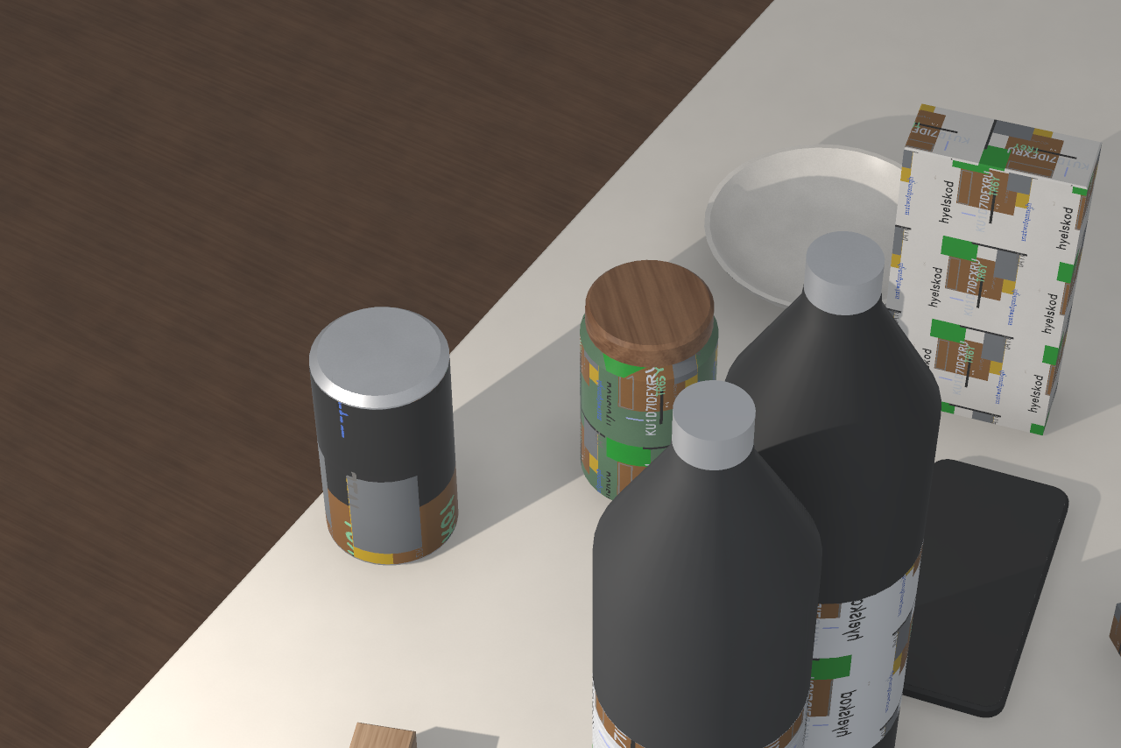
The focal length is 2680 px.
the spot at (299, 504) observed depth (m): 2.55
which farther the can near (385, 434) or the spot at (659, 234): spot at (659, 234)
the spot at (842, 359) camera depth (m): 1.03
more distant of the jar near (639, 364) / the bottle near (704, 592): jar
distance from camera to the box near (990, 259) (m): 1.30
